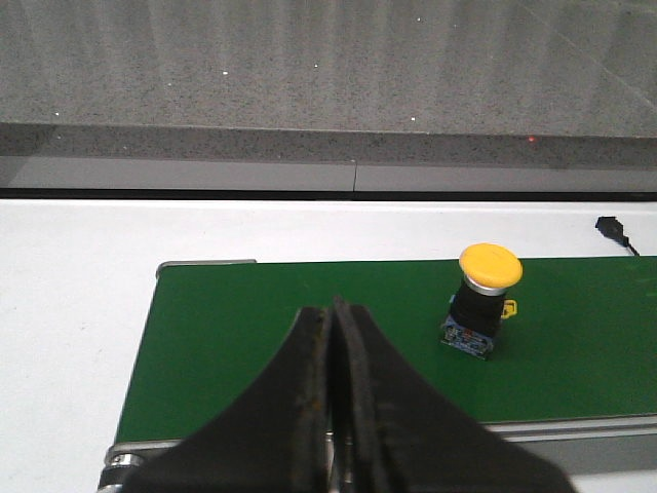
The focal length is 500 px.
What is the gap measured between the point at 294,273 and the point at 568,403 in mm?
214

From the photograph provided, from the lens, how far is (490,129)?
0.567 meters

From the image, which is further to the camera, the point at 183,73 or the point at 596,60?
the point at 596,60

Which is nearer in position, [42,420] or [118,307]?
[42,420]

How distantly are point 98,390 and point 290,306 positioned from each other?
16.5cm

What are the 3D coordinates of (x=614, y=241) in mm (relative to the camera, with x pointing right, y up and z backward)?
(320, -20, -570)

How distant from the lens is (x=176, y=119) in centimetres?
55.3

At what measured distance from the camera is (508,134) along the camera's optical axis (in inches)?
22.11

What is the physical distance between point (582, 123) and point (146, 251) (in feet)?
1.672

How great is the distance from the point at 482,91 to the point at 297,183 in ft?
0.884

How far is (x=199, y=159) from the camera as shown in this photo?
57.4 centimetres

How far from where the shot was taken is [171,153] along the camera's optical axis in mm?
567

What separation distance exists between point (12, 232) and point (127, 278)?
0.156 m

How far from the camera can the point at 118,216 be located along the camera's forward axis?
0.572 m

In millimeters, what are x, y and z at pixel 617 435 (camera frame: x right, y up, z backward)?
(184, -135, -323)

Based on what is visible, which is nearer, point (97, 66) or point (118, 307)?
point (118, 307)

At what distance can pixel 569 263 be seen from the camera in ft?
1.428

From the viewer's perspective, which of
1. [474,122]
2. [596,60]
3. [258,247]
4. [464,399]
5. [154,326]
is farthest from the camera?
[596,60]

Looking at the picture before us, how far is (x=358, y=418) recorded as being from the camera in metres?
0.075

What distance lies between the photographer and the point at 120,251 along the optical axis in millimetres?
525

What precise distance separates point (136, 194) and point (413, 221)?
33.0 centimetres

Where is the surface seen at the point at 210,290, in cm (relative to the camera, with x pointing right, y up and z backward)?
(-9.2, -5.2, -39.1)

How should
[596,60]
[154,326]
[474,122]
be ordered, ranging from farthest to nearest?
1. [596,60]
2. [474,122]
3. [154,326]
